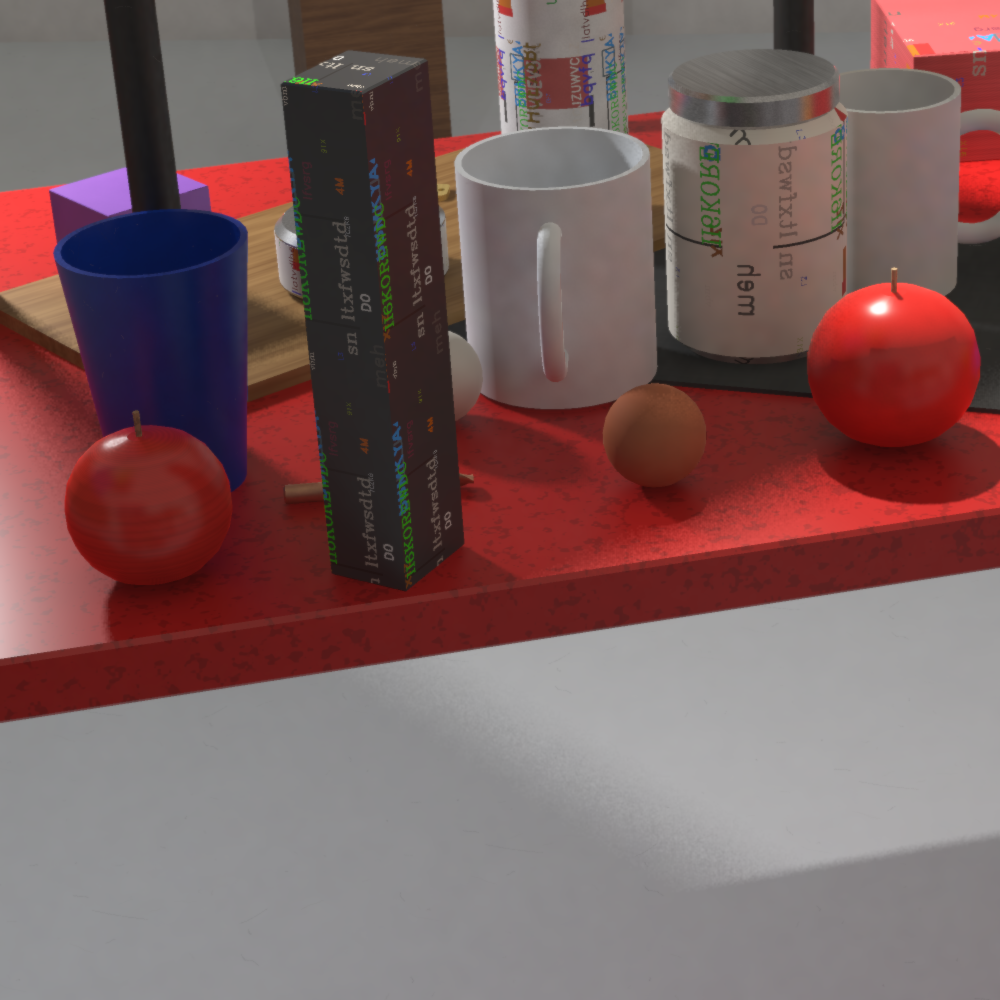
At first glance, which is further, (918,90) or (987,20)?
(987,20)

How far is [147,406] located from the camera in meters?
1.00

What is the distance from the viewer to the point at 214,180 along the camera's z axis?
4.612 ft

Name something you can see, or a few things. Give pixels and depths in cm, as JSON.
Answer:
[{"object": "ball", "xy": [654, 435], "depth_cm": 99.0}, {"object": "cup", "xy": [164, 323], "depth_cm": 98.0}]

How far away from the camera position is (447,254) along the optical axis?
1218 mm

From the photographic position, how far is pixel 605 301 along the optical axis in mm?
1069

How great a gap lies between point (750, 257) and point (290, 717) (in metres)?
1.17

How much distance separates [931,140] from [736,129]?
0.12 meters

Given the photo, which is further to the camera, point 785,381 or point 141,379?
point 785,381

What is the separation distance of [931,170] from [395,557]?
1.178ft

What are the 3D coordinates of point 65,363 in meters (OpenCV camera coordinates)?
(-0.209, -0.066, 1.175)

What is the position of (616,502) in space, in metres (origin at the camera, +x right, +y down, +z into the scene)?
(0.048, 0.001, 1.006)

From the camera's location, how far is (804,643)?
2241 millimetres

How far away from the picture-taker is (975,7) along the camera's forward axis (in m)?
1.40

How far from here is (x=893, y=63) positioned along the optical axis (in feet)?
4.55

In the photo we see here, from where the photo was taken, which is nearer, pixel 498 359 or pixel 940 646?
pixel 498 359

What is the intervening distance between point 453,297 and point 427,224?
0.944 ft

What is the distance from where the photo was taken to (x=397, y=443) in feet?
3.02
